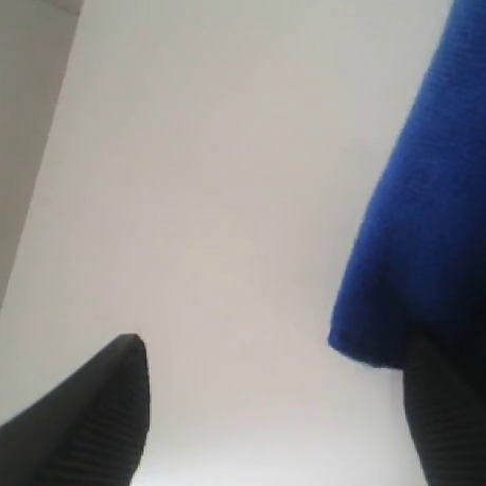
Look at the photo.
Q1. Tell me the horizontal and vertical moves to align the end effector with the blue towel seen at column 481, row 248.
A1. right 4.3 cm and up 2.9 cm

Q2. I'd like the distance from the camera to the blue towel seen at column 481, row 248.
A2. 11.1 cm

